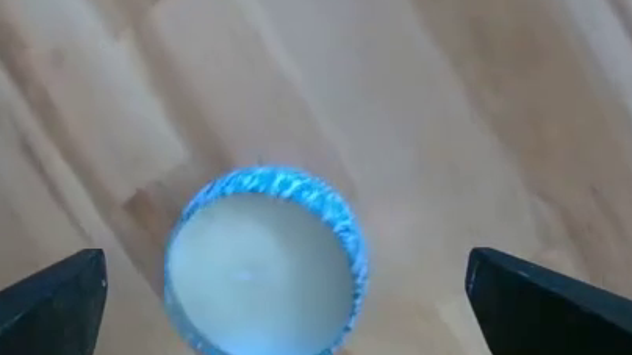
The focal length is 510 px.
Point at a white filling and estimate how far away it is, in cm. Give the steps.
Pixel: (265, 271)
Opposite edges: (180, 229), (342, 326)
Size in pixels = sqrt((342 - 180)**2 + (326 - 229)**2) = 189 px
Real size ~ 5.6 cm
Distance from the camera = focal length * real size / size in pixels = 510 * 5.6 / 189 = 15.1 cm
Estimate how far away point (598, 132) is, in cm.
15.3
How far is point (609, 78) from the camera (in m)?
0.149
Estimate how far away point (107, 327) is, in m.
0.204
